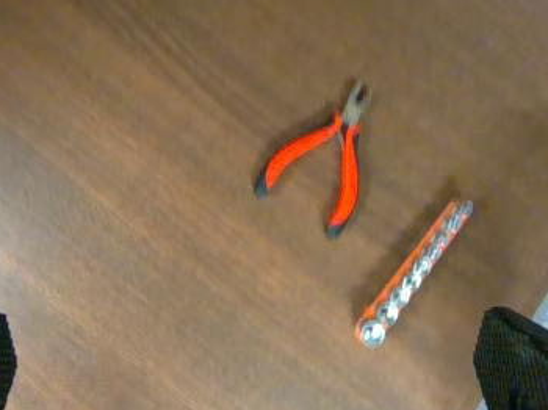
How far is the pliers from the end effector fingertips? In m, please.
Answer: 0.289
